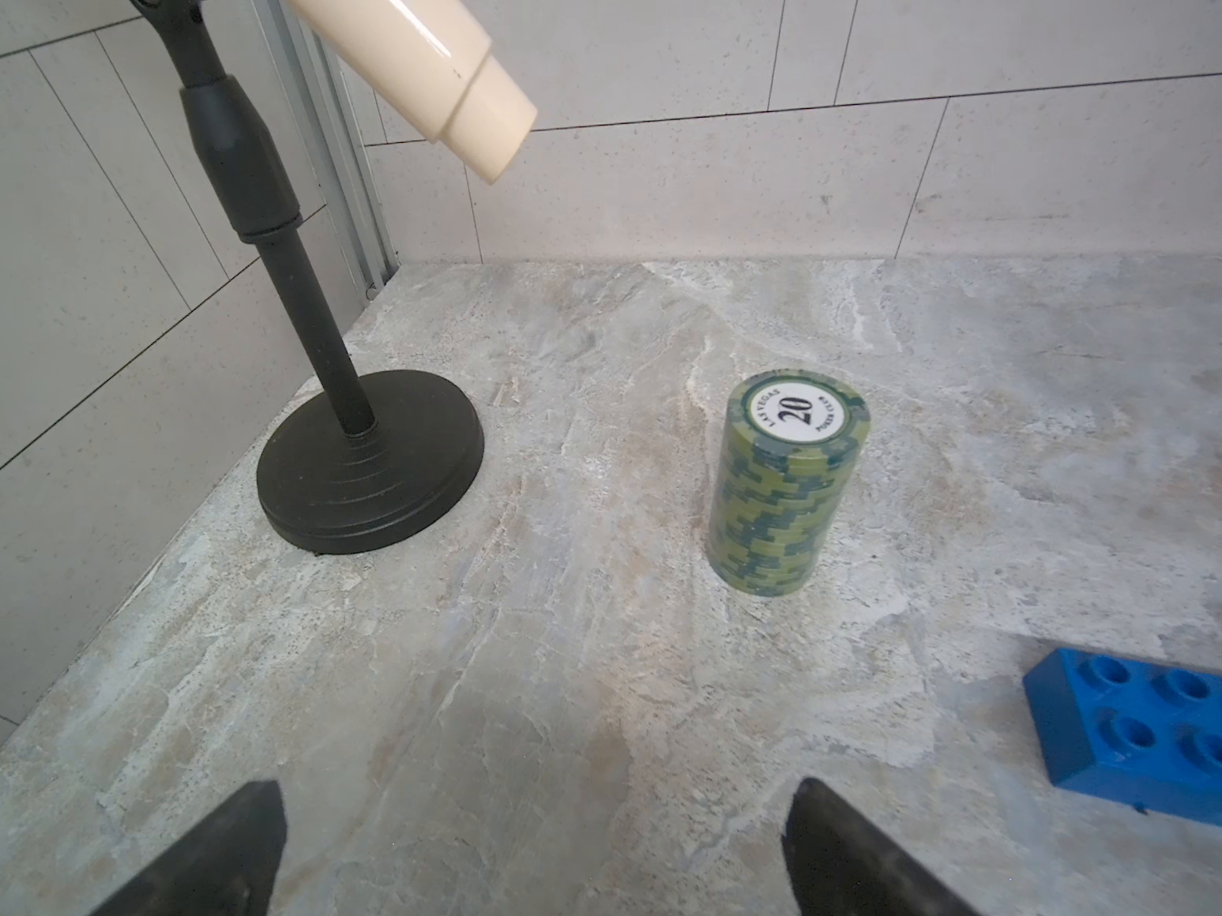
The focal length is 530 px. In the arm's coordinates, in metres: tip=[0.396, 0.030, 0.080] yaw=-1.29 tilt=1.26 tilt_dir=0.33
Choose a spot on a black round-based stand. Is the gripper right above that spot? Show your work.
Black round-based stand: at (370, 463)
Spot straight below the gripper: (569, 888)
Offset right in the image ≈ -0.086 m
Offset up in the image ≈ 0.156 m
Image right, in the arm's axes = (cos(yaw), sin(yaw)) = (cos(-1.29), sin(-1.29)) = (0.277, -0.961)
Image up, in the arm's axes = (-sin(yaw), cos(yaw)) = (0.961, 0.277)
Move = offset right · image right + offset up · image up = -0.086 · (0.277, -0.961) + 0.156 · (0.961, 0.277) = (0.126, 0.126) m
Goal = tip + move = (0.396, 0.030) + (0.126, 0.126) = (0.522, 0.156) m
Distance to move = √(0.126² + 0.126²) = 0.178 m
Lined up (within 0.02 m)? 0.178 ≥ 0.02, so no
